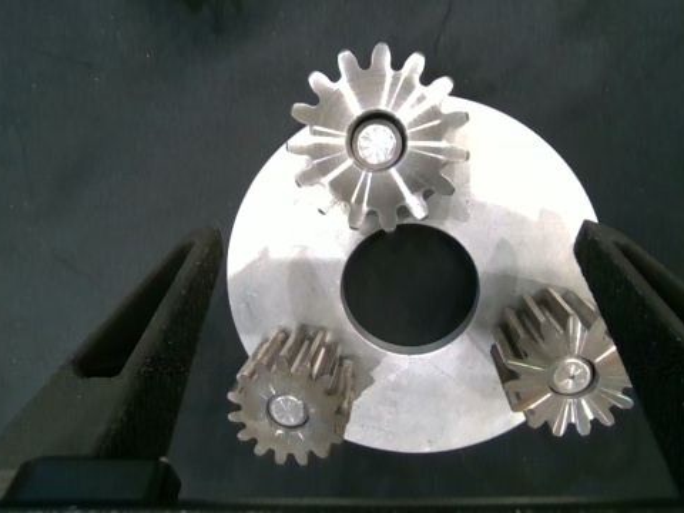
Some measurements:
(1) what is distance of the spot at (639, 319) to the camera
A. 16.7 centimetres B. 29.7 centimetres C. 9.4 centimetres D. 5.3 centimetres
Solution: C
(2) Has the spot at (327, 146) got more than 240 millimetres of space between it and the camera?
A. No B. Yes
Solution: A
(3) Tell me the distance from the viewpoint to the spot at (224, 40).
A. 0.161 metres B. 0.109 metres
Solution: A
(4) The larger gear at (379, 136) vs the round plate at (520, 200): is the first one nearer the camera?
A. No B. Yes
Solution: B
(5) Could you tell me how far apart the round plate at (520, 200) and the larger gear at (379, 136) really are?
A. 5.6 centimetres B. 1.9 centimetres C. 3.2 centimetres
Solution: A
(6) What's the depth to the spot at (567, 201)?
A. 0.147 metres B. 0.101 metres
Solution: A
